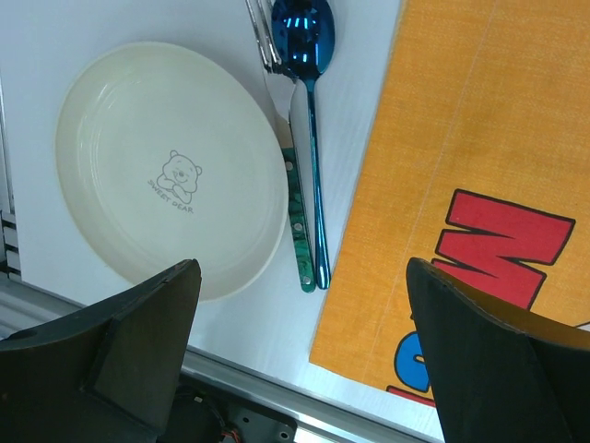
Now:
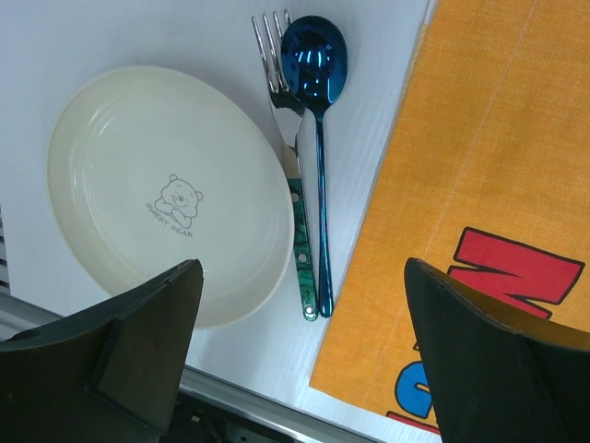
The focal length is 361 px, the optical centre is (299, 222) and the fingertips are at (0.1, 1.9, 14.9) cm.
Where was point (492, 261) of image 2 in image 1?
[484, 223]
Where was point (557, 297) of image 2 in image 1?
[550, 257]
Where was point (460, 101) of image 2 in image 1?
[444, 63]
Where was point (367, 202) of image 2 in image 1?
[359, 168]
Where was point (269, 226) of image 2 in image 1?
[265, 198]
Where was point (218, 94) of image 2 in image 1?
[214, 65]
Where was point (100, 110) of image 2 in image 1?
[106, 89]
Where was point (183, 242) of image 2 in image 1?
[184, 218]
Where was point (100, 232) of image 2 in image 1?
[106, 211]
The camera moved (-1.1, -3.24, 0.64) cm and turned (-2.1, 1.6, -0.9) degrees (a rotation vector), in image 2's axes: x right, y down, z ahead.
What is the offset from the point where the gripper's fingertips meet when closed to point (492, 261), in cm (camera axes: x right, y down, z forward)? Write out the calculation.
Same point in image 1: (484, 223)
Lens distortion: small
Corrected for the turn = (484, 223) rotated by (2.1, -1.6, 0.9) degrees = (472, 213)
Disparity in y = 213 - 261 = -48 px
Pixels from centre = 213 - 222 = -9 px
Depth = (focal length * move down - pixels from centre * move ahead) / disparity = (361 * (-3.24) - (-9) * 0.64) / (-48) = (-1169.64 - (-5.76)) / (-48) = -1163.88 / (-48) = 24.2 cm
Right of the camera: about 13.1 cm
Down from the camera: about 2.7 cm
From the fingertips = (right, down, depth) - fingertips = (13.1, 2.7, 24.2) - (0.1, 1.9, 14.9) = (13.0, 0.8, 9.3) cm
Between the fingers? no
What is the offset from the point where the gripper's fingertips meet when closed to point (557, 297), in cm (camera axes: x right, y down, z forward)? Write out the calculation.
Same point in image 1: (550, 257)
Lens distortion: small
Corrected for the turn = (550, 257) rotated by (2.1, -1.6, 0.9) degrees = (534, 247)
Disparity in y = 247 - 297 = -50 px
Pixels from centre = 247 - 222 = 25 px
Depth = (focal length * move down - pixels from centre * move ahead) / disparity = (361 * (-3.24) - 25 * 0.64) / (-50) = (-1169.64 - 16) / (-50) = -1185.64 / (-50) = 23.7 cm
Right of the camera: about 17.1 cm
Down from the camera: about 5.0 cm
From the fingertips = (right, down, depth) - fingertips = (17.1, 5.0, 23.7) - (0.1, 1.9, 14.9) = (17.0, 3.1, 8.8) cm
Between the fingers? no
